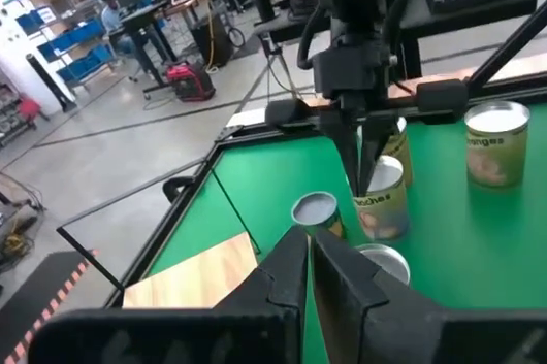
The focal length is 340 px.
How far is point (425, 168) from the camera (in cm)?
51.9
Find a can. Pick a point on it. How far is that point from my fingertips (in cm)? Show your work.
Where the fingertips would meet: pixel (308, 239), depth ≈ 11.0 cm
Can: pixel (495, 120), depth ≈ 40.6 cm
Forward = object depth − fingertip depth = 40.6 − 11.0 = 29.6 cm
Right of the fingertips ≈ 25.8 cm
Down from the fingertips ≈ -9.4 cm
Straight-line distance = √(forward² + right² + down²) = √(29.6² + 25.8² + (-9.4)²) = 40.4 cm
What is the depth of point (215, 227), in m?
0.59
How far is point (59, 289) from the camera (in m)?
1.99
